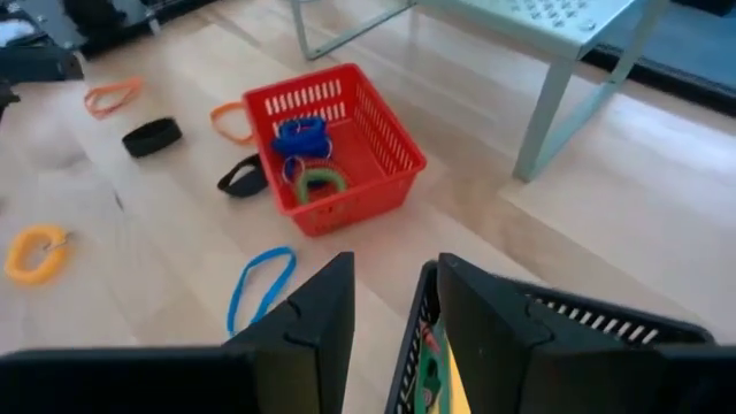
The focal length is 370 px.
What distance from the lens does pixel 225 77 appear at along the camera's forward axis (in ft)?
1.492

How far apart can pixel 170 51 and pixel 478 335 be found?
0.559 m

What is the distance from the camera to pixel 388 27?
1.674 feet

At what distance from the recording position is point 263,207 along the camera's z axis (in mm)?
329

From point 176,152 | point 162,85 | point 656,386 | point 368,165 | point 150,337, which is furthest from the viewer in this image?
point 162,85

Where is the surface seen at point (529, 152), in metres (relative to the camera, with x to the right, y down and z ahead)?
(0.135, -0.043, 0.307)

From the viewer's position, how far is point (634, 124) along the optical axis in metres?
0.372

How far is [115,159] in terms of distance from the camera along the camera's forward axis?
1.232 ft

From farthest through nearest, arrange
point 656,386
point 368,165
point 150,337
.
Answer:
point 368,165 > point 150,337 > point 656,386

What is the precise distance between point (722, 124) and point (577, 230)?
215 millimetres

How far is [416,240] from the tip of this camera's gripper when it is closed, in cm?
19.6

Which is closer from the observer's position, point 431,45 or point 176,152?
point 176,152

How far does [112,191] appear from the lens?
1.147 feet

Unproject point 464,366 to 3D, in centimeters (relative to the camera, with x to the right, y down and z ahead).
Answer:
(2.3, 3.8, 8.7)

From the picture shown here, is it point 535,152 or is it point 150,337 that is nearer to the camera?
point 150,337

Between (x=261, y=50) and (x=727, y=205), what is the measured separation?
517mm

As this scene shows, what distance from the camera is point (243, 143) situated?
38.1 cm

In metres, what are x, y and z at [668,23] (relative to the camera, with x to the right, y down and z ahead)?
(0.376, -0.225, 0.460)

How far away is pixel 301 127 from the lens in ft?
1.188

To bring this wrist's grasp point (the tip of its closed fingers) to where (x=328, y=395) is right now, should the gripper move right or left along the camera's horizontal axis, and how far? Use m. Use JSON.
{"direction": "left", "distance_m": 0.018}

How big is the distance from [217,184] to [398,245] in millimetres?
180

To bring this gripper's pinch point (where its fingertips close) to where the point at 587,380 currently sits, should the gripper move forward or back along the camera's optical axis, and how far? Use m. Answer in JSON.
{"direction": "back", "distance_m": 0.062}

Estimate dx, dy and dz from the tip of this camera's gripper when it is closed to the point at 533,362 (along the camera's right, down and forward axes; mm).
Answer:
(16, 7, -50)

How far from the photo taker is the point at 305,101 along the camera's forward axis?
1.192ft

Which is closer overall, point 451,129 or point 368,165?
point 368,165

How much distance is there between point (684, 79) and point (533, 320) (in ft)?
1.530

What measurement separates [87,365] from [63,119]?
0.512 meters
